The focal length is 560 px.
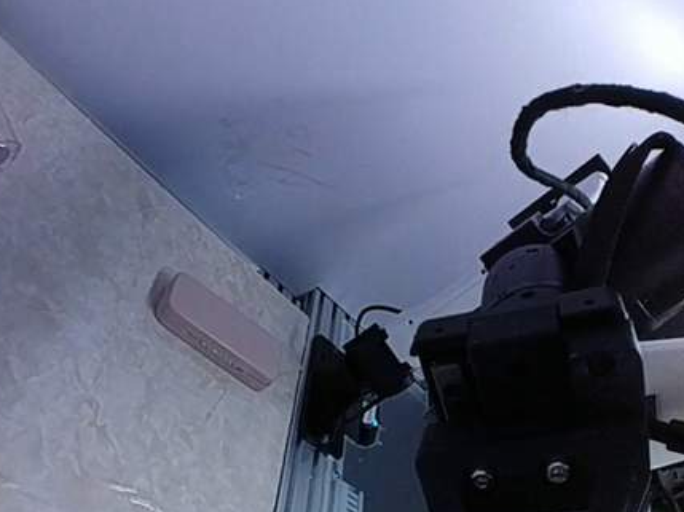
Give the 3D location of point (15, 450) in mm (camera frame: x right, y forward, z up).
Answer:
(-251, 366, -149)

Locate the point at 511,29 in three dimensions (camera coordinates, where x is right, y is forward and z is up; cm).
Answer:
(23.2, 70.4, 30.8)

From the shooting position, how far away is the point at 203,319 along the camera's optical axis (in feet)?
2.001

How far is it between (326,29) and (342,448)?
553 millimetres

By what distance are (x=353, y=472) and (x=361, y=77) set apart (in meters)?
0.528

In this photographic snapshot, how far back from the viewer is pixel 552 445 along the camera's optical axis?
137 mm

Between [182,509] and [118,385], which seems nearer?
[182,509]

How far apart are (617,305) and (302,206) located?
73.0 centimetres

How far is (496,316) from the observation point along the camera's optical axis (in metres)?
0.156

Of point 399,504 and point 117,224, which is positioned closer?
point 117,224

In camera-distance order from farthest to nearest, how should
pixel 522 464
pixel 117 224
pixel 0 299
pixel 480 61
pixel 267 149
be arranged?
1. pixel 267 149
2. pixel 480 61
3. pixel 117 224
4. pixel 0 299
5. pixel 522 464

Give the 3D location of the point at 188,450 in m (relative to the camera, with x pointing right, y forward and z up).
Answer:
(-0.147, 0.511, -0.189)

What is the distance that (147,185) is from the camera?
0.730 meters

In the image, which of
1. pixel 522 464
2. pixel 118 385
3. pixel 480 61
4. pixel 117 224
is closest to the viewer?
pixel 522 464

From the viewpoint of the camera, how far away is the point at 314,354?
31.29 inches

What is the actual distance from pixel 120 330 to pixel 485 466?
477 millimetres

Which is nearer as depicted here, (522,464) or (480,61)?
(522,464)

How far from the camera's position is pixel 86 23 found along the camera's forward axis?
2.363ft

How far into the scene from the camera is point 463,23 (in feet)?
2.314

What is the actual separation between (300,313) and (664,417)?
0.707m

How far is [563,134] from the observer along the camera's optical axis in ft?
2.533

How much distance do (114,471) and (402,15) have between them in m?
0.639

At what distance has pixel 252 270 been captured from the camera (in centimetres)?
81.2
